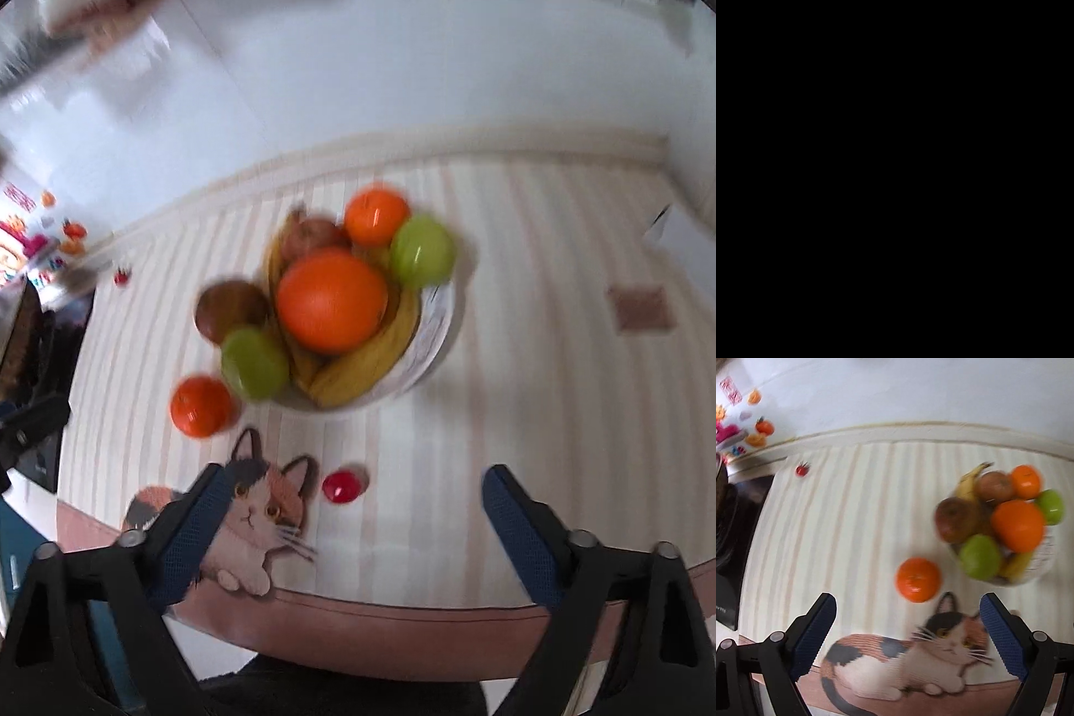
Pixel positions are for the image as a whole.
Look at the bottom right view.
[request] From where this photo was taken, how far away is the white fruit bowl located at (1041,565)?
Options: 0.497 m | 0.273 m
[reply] 0.273 m
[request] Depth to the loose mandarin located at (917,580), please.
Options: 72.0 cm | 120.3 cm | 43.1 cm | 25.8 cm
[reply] 25.8 cm
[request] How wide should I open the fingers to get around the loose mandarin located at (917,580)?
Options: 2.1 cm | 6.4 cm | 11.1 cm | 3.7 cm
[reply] 6.4 cm
